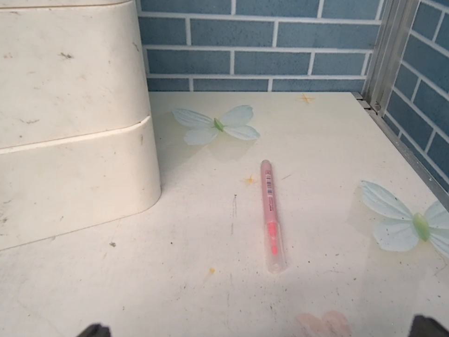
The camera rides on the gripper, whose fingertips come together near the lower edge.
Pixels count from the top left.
Report fingertip-to-pink pen at pixel [274, 253] range. Measure in inches. Answer in JSON. -> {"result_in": 5.9}
